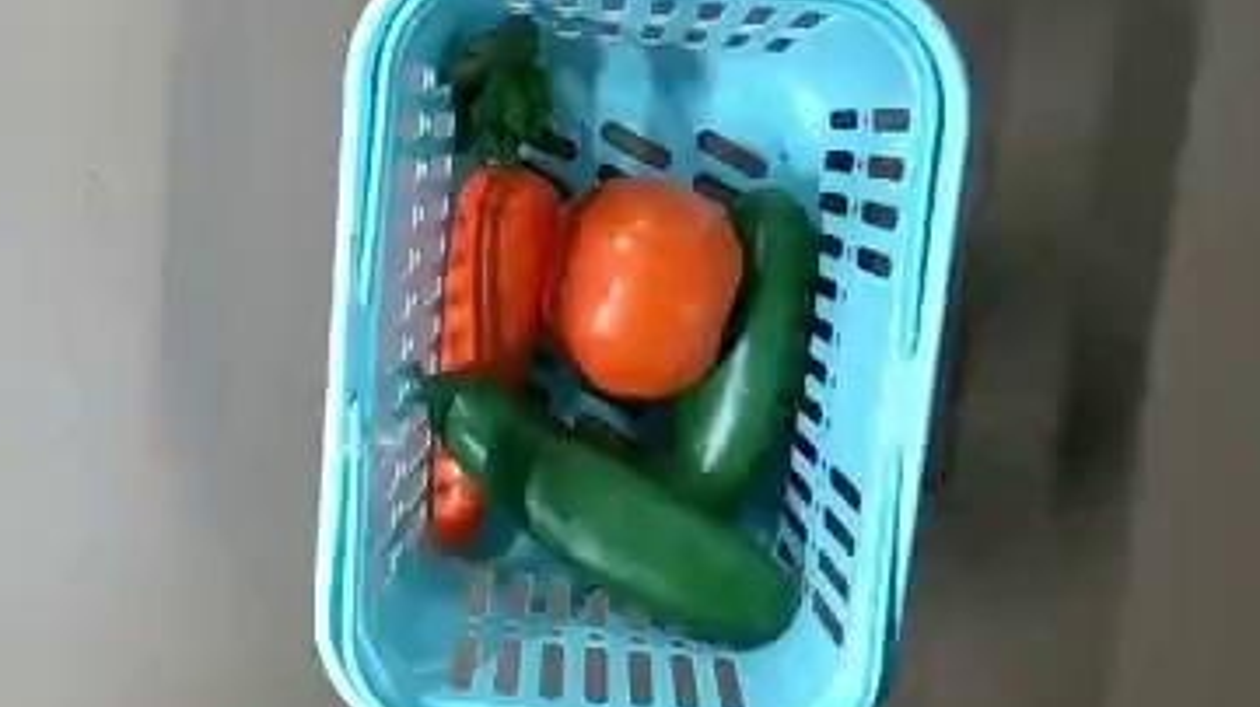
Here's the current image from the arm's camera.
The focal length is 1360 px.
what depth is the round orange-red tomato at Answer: The round orange-red tomato sits about 52.0 cm away.
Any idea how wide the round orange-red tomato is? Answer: It's about 6.9 cm across.
